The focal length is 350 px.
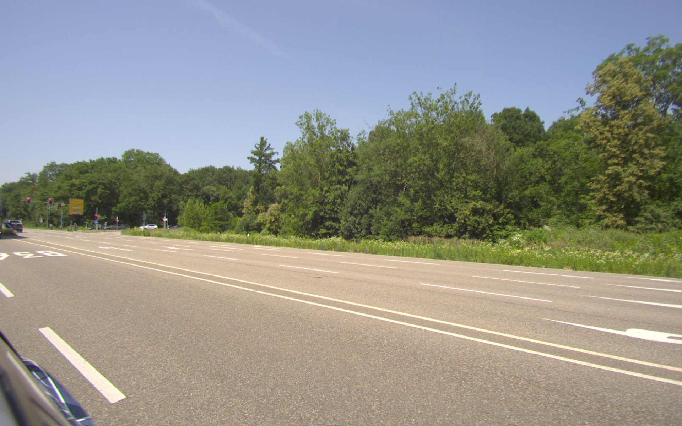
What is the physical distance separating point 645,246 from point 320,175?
101 ft

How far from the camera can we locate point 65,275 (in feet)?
32.4

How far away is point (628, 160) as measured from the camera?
85.0 ft

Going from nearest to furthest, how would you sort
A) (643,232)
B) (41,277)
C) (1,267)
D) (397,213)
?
(41,277) < (1,267) < (643,232) < (397,213)

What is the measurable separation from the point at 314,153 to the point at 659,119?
1253 inches

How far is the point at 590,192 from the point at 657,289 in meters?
25.2

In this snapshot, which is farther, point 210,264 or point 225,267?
point 210,264

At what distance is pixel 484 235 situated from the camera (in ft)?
96.9

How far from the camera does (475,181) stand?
103 feet

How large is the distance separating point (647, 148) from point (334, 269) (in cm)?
2584

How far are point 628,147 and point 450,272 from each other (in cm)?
2191

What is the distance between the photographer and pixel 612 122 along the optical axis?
1023 inches

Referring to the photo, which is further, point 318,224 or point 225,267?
point 318,224

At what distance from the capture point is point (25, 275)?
32.3ft

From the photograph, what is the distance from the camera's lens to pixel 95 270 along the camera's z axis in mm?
10983

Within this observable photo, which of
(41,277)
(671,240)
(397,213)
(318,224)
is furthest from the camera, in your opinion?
(318,224)

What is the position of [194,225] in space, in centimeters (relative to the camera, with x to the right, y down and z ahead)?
(-3183, 312, 7997)

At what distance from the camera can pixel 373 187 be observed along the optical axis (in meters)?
40.3

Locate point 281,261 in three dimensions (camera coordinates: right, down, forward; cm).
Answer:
(-251, 223, 1648)

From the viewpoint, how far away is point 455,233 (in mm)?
31025

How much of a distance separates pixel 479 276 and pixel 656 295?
464 cm

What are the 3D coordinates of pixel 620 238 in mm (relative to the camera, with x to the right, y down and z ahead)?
(18658, 1687, 23195)

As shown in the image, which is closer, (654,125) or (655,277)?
(655,277)
